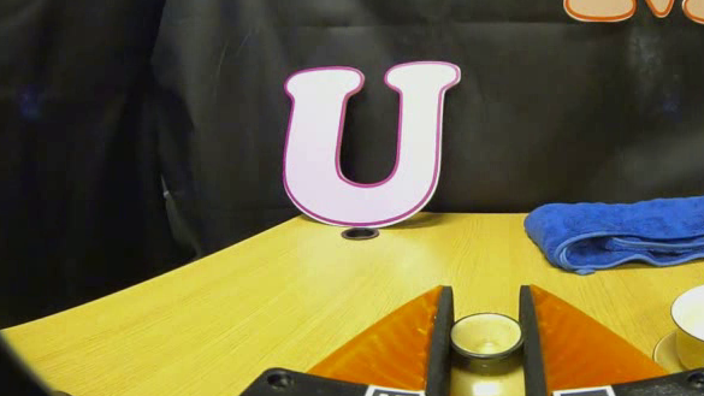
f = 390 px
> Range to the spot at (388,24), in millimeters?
568
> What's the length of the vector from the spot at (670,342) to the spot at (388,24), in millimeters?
609
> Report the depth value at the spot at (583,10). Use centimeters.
42.2
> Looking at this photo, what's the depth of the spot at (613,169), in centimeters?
49.8
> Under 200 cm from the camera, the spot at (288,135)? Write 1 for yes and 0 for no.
1
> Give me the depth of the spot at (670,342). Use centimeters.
17.9
